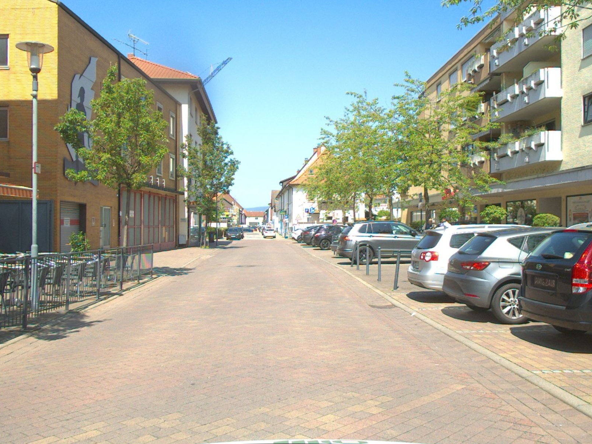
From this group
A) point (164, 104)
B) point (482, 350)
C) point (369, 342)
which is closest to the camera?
point (482, 350)

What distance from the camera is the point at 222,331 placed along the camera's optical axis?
8.69m

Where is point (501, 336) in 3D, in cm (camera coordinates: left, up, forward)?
(-284, -151, 831)

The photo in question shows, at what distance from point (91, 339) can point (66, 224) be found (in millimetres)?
18451

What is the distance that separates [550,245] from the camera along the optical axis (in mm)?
8043

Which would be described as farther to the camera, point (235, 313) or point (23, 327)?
point (235, 313)

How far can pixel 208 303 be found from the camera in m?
12.2

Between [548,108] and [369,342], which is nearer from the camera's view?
[369,342]

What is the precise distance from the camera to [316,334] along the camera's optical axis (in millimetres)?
8572

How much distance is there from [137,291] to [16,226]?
11156mm

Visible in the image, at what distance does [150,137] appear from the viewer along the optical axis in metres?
18.0

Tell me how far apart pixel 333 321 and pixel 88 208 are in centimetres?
1989

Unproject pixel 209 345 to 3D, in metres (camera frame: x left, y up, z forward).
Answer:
(1.10, -1.50, 7.58)

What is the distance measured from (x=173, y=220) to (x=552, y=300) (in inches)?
1451

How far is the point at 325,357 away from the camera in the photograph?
696 centimetres

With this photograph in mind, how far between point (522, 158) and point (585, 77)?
533 centimetres

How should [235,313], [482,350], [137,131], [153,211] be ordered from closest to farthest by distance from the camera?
[482,350]
[235,313]
[137,131]
[153,211]

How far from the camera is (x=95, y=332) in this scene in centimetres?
886

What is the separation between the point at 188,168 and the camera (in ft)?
145

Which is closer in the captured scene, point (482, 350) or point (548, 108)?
point (482, 350)

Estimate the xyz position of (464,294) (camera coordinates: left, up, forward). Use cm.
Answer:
(-273, -112, 974)

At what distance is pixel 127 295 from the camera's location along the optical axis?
46.7 ft

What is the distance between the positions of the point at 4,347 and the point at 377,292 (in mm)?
8759
